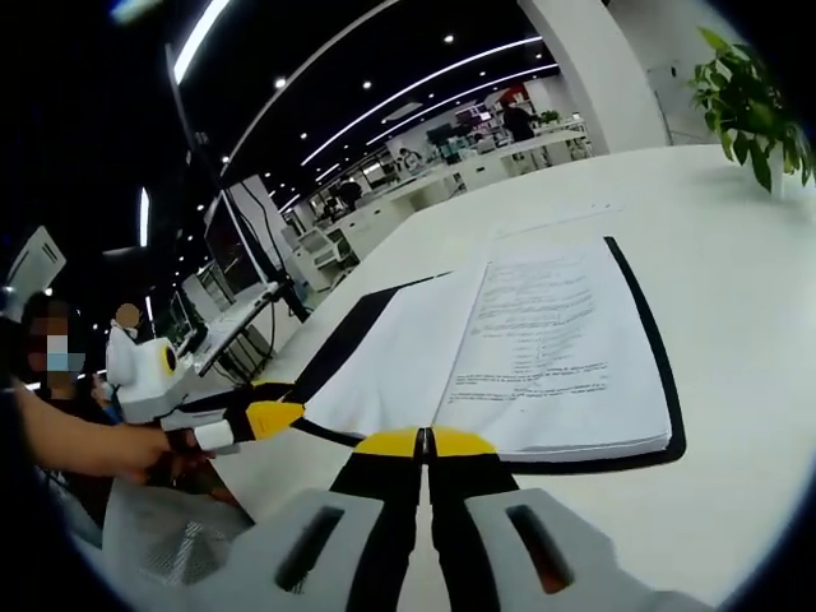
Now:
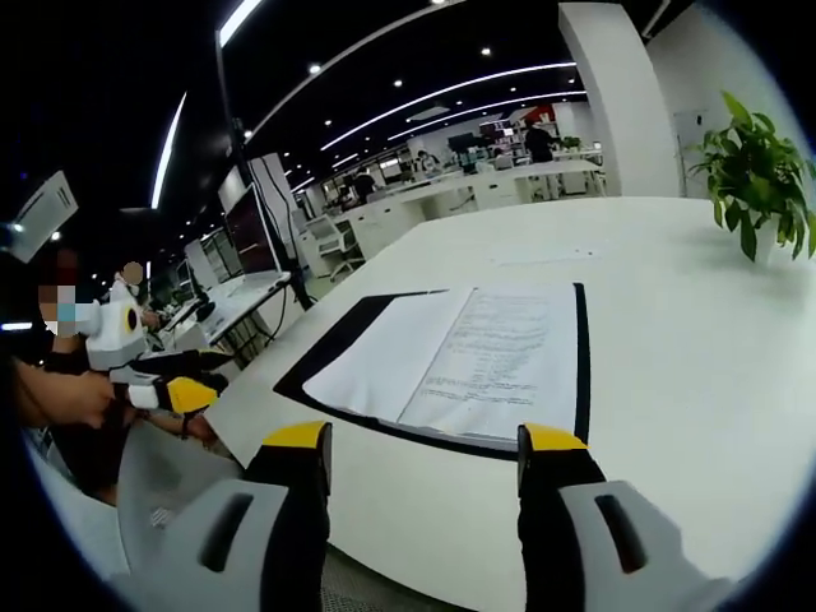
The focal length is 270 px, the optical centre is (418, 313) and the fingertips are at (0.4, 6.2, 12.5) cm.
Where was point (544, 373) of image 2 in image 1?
[607, 345]
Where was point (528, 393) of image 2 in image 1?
[596, 375]
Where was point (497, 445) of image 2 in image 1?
[578, 456]
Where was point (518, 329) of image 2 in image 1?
[556, 297]
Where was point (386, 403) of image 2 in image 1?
[406, 419]
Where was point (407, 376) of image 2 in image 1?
[428, 379]
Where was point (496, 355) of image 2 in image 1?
[538, 332]
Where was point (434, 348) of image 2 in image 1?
[456, 338]
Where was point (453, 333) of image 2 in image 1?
[476, 316]
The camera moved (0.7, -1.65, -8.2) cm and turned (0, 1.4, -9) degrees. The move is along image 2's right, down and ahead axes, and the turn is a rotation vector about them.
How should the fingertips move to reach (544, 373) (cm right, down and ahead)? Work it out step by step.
Match in image 1: (607, 345)
Lens distortion: too large to triangulate
Estimated depth ~ 26.3 cm
Right of the camera ~ 13.5 cm
Down from the camera ~ 6.6 cm
Offset = (right, down, depth) - fingertips = (13.5, 6.6, 26.3) - (0.4, 6.2, 12.5) = (13.1, 0.4, 13.8) cm
Is that point where the fingertips would close? no
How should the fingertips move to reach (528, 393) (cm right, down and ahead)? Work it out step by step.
Match in image 1: (596, 375)
Lens distortion: too large to triangulate
Estimated depth ~ 25.0 cm
Right of the camera ~ 11.1 cm
Down from the camera ~ 8.2 cm
Offset = (right, down, depth) - fingertips = (11.1, 8.2, 25.0) - (0.4, 6.2, 12.5) = (10.7, 2.0, 12.5) cm
Is that point where the fingertips would close? no
